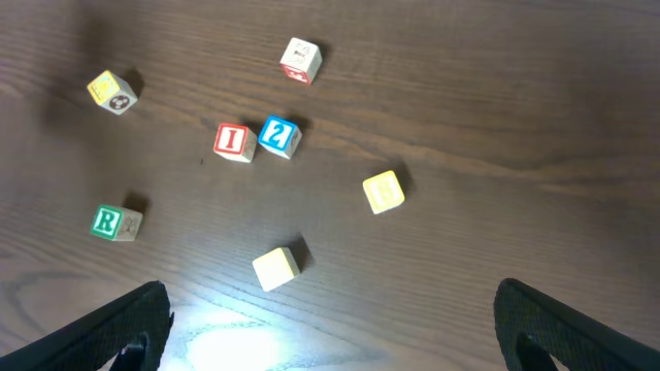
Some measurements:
[request] If the yellow block located at (x=104, y=87) switched sides relative to the gripper, would it end up on the camera's right?
[reply] yes
[request] Plotting raw top-origin pixel (x, y) centers on a standard y-up chart, which point sits nearer the chart's bottom, the yellow block located at (x=104, y=87) or the red-and-white block located at (x=234, y=147)?
[reply] the yellow block
[request] When the red-and-white block located at (x=234, y=147) is pulled away from the yellow block located at (x=104, y=87), which side of the red-and-white block located at (x=234, y=147) goes first, left or right?
[reply] right
[request] Which of the red-and-white block located at (x=234, y=147) or the yellow block located at (x=104, y=87) survives longer if the picture is cropped downward from its top?
[reply] the red-and-white block
